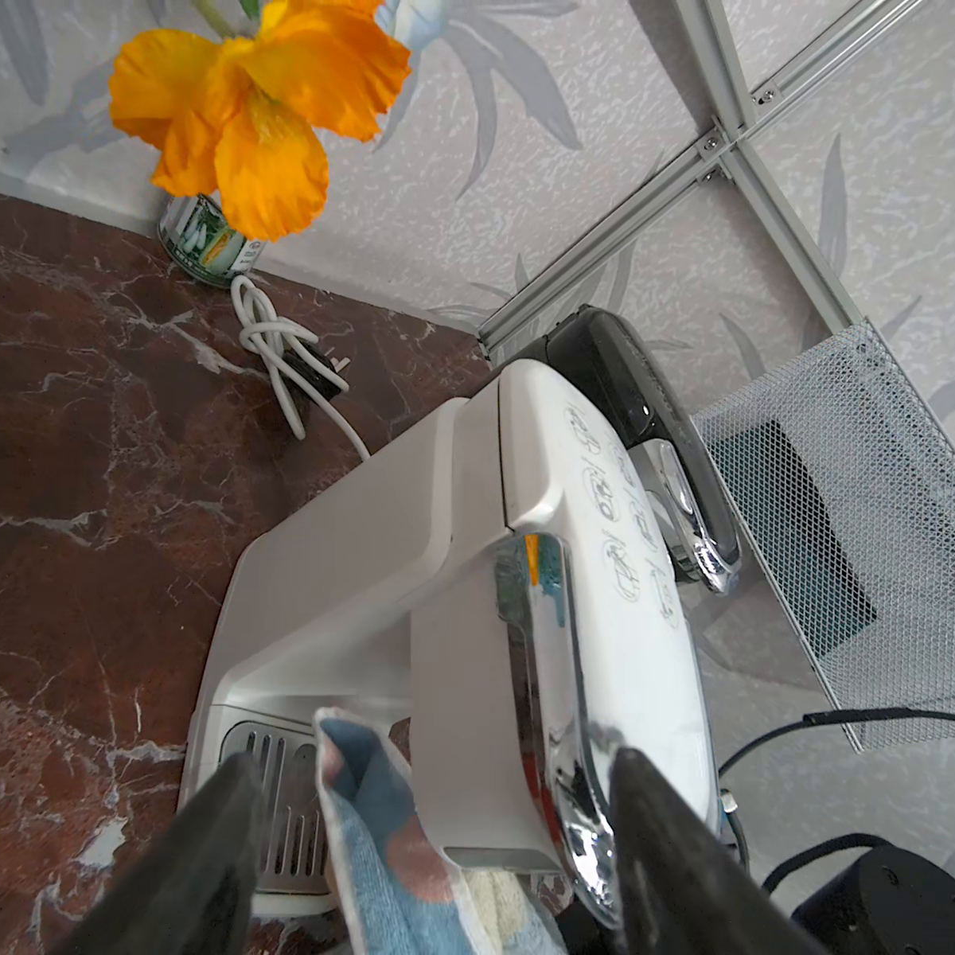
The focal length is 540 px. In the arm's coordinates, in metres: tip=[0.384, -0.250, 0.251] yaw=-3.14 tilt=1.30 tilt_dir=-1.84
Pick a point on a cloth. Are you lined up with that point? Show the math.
Cloth: pixel (419, 906)
Where the gripper would land if lowered straight down: (45, 892)
Error right in the image ≈ 0.105 m
Error up in the image ≈ -0.005 m
Image right, in the arm's axes = (cos(yaw), sin(yaw)) = (cos(-3.14), sin(-3.14)) = (-1.000, -0.002)
Image up, in the arm's axes = (-sin(yaw), cos(yaw)) = (0.002, -1.000)
Move = error right × image right + error up × image up = 0.105 × (-1.000, -0.002) + (-0.005) × (0.002, -1.000) = (-0.105, 0.005) m
Target = tip + move = (0.384, -0.250) + (-0.105, 0.005) = (0.279, -0.245) m
Distance to move = √((-0.105)² + 0.005²) = 0.105 m
Lined up (within 0.02 m)? 0.105 ≥ 0.02, so no
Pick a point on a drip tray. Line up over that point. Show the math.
Drip tray: pixel (292, 860)
Where the gripper would land if lowered straight down: (45, 892)
Error right in the image ≈ 0.103 m
Error up in the image ≈ 0.018 m
Image right, in the arm's axes = (cos(yaw), sin(yaw)) = (cos(-3.14), sin(-3.14)) = (-1.000, -0.002)
Image up, in the arm's axes = (-sin(yaw), cos(yaw)) = (0.002, -1.000)
Move = error right × image right + error up × image up = 0.103 × (-1.000, -0.002) + 0.018 × (0.002, -1.000) = (-0.103, -0.018) m
Target = tip + move = (0.384, -0.250) + (-0.103, -0.018) = (0.281, -0.268) m
Distance to move = √((-0.103)² + (-0.018)²) = 0.105 m
Lined up already (within 0.02 m)? 0.105 ≥ 0.02, so no
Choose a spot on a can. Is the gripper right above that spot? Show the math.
Can: pixel (208, 247)
Where the gripper would land if lowered straight down: (45, 892)
Error right in the image ≈ -0.060 m, after correcting for the viewing angle (in raw pixels, the point is right of the landing spot)
Error up in the image ≈ 0.374 m
Image right, in the arm's axes = (cos(yaw), sin(yaw)) = (cos(-3.14), sin(-3.14)) = (-1.000, -0.002)
Image up, in the arm's axes = (-sin(yaw), cos(yaw)) = (0.002, -1.000)
Move = error right × image right + error up × image up = -0.060 × (-1.000, -0.002) + 0.374 × (0.002, -1.000) = (0.061, -0.374) m
Target = tip + move = (0.384, -0.250) + (0.061, -0.374) = (0.445, -0.624) m
Distance to move = √(0.061² + (-0.374)²) = 0.379 m
Lined up (within 0.02 m)? 0.379 ≥ 0.02, so no
